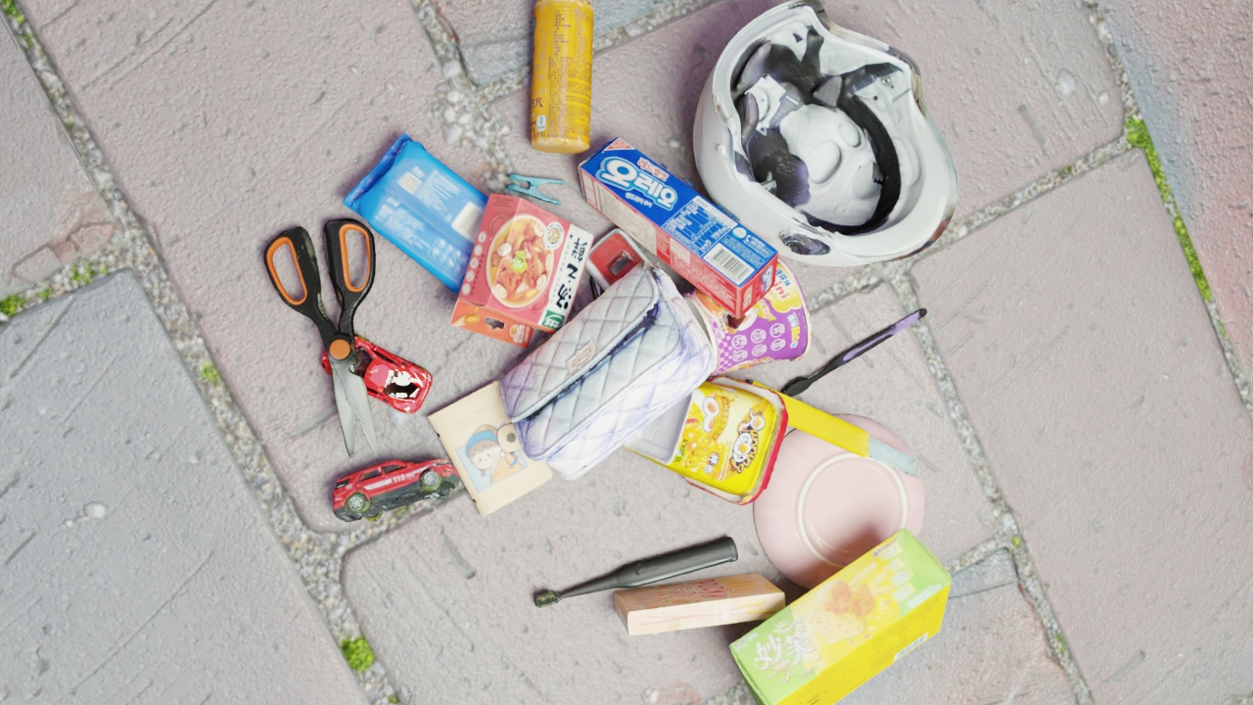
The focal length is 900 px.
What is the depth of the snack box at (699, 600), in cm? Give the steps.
Edges: (617, 616), (784, 593)
Physical size ≈ 16.9 cm
Size in the image = √((784 − 617)² + (616 − 593)²) = 169 px
Distance from the camera = focal length × physical size / size in the image = 900 × 16.9 / 169 = 90.0 cm
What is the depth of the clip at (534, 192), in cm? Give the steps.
Edges: (508, 175), (562, 185)
Physical size ≈ 5.5 cm
Size in the image = √((562 − 508)² + (185 − 175)²) = 55 px
Distance from the camera = focal length × physical size / size in the image = 900 × 5.5 / 55 = 90.0 cm
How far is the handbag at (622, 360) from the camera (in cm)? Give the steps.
Edges: (519, 441), (691, 308)
Physical size ≈ 20.0 cm
Size in the image = √((691 − 519)² + (441 − 308)²) = 217 px
Distance from the camera = focal length × physical size / size in the image = 900 × 20.0 / 217 = 82.9 cm
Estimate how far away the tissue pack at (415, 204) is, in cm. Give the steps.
Edges: (346, 194), (461, 286)
Physical size ≈ 14.0 cm
Size in the image = √((461 − 346)² + (286 − 194)²) = 147 px
Distance from the camera = focal length × physical size / size in the image = 900 × 14.0 / 147 = 85.7 cm
